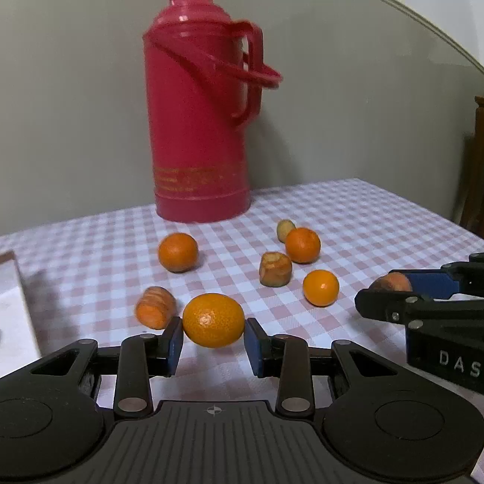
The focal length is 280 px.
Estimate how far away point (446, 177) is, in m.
0.72
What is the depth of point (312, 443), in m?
0.05
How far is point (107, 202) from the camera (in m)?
0.48
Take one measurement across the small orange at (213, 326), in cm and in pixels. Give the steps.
True size ≈ 3.0 cm
Endpoints: (213, 293), (213, 347)
Size in the image = 347 - 293 = 54 px
